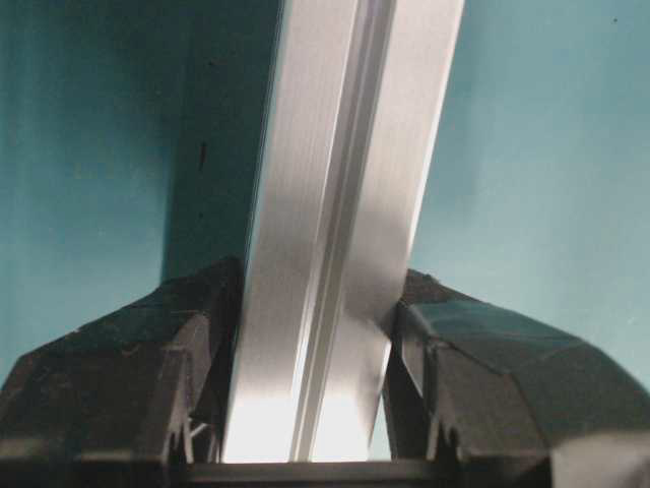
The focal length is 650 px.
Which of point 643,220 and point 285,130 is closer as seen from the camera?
point 285,130

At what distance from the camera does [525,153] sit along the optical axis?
14.7 centimetres

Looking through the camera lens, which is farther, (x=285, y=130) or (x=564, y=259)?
(x=564, y=259)

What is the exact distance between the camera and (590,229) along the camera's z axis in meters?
0.153

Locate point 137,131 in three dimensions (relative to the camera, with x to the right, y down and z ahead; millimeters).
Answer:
(-38, -24, 141)

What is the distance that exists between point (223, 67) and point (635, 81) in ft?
0.301

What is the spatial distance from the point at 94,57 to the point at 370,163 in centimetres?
6.7

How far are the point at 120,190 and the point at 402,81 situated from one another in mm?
70

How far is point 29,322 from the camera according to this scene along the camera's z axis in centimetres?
15.3

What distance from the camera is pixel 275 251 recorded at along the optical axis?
11.5cm

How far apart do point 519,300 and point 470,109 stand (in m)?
0.048

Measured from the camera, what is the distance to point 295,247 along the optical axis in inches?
4.54

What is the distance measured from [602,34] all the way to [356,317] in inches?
3.34

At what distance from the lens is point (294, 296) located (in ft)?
0.385

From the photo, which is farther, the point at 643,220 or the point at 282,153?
the point at 643,220

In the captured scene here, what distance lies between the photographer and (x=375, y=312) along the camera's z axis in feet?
0.391

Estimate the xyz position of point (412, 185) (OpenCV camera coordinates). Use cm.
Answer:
(1.8, -1.0, 11.5)

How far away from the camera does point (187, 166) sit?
0.471 feet

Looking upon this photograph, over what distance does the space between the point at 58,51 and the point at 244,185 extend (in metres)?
0.048

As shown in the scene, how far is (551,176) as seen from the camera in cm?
14.9

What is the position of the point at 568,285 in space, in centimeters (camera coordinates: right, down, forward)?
(6.2, 1.1, 15.7)
